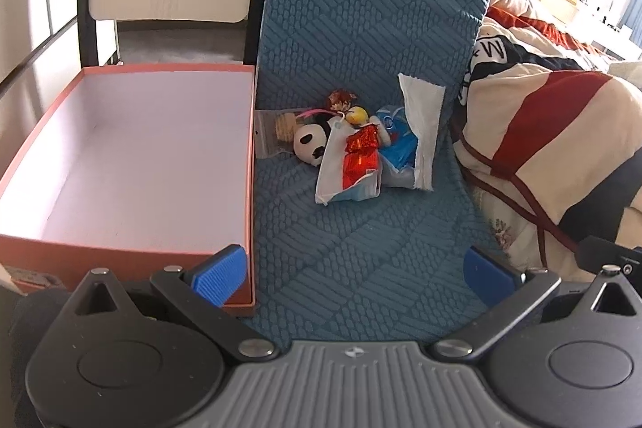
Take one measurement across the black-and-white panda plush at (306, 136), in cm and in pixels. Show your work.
Actual span: about 5.1 cm
Opposite edges: (295, 133), (326, 142)
Span in pixels = sqrt((326 - 295)^2 + (142 - 133)^2) = 32 px
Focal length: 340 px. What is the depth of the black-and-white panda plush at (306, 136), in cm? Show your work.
Depth = focal length * actual span / span in pixels = 340 * 5.1 / 32 = 54.2 cm
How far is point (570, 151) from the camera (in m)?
0.387
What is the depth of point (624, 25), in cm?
212.3
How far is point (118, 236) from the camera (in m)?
0.345
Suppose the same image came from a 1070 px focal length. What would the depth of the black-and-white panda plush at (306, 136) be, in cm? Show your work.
Depth = focal length * actual span / span in pixels = 1070 * 5.1 / 32 = 170.5 cm
